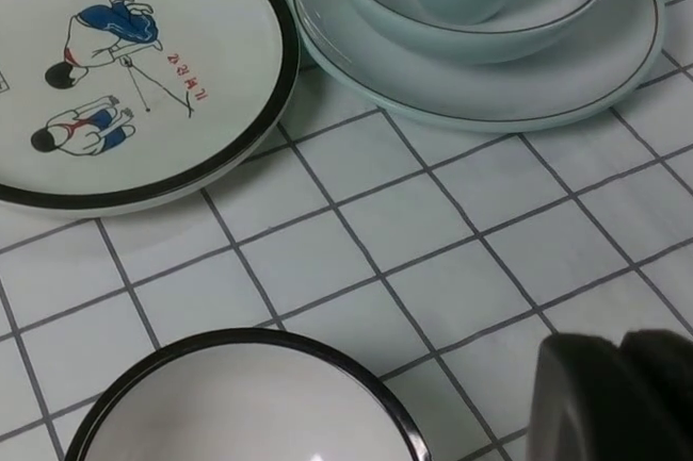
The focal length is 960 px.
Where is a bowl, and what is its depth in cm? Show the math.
Location: (247, 438)
Edges: (78, 430), (417, 430)
Span in pixels = 417 - 78 = 339 px
Actual span ≈ 10.4 cm
Distance from the camera = focal length * actual span / span in pixels = 960 * 10.4 / 339 = 29.5 cm
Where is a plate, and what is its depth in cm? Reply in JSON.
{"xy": [91, 72], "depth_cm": 46.2}
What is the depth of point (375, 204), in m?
0.417
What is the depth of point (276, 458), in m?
0.324
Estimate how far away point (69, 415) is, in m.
0.357
